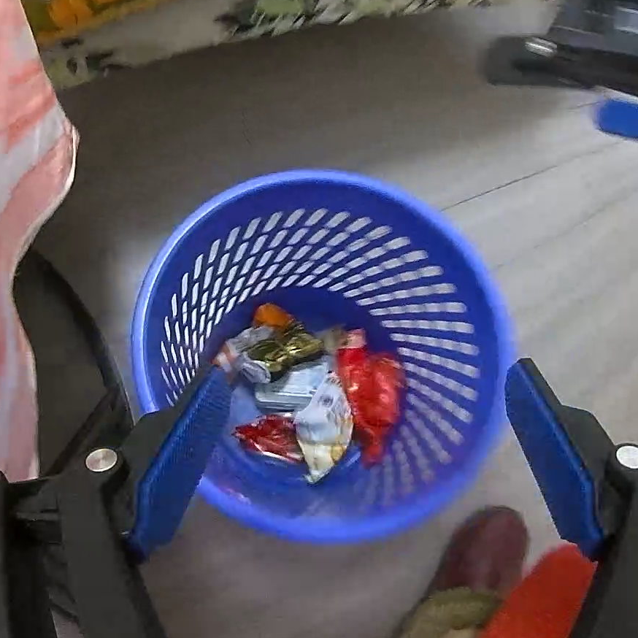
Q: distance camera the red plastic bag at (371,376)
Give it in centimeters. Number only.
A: 46.1
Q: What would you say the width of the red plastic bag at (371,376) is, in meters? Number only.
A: 0.060
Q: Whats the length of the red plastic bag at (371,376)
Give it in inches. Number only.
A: 4.7
